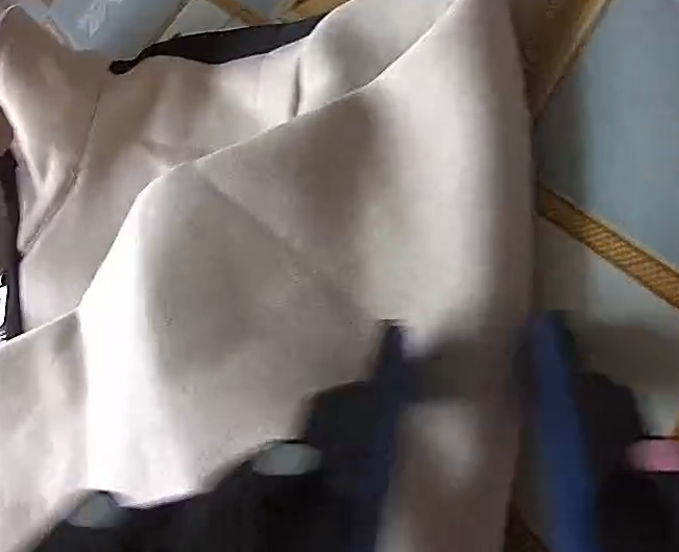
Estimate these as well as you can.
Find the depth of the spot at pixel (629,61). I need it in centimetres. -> 13.1 cm
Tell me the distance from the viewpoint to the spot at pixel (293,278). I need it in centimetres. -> 15.1 cm
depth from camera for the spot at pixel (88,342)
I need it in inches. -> 8.7 in
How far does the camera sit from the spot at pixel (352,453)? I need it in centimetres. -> 8.8 cm
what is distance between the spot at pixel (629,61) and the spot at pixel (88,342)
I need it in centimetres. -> 19.7 cm
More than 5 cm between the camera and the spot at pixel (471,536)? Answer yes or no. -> yes
